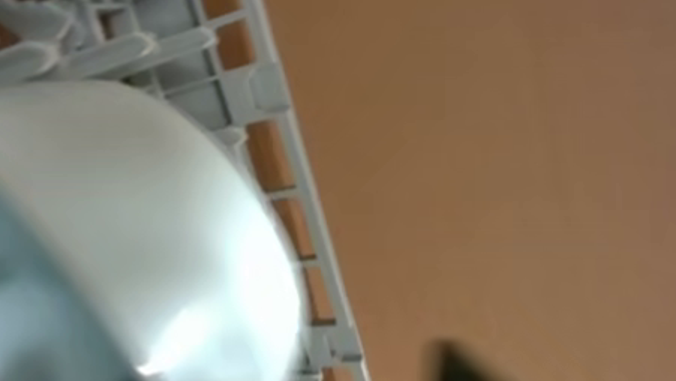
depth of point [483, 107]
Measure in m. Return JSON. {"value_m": 0.439}
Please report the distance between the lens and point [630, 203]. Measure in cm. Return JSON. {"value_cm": 42.3}
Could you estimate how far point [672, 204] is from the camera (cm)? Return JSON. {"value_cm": 41.8}
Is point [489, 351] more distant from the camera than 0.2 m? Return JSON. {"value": true}
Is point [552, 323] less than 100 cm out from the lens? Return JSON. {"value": true}
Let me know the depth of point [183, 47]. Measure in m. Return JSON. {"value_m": 0.306}
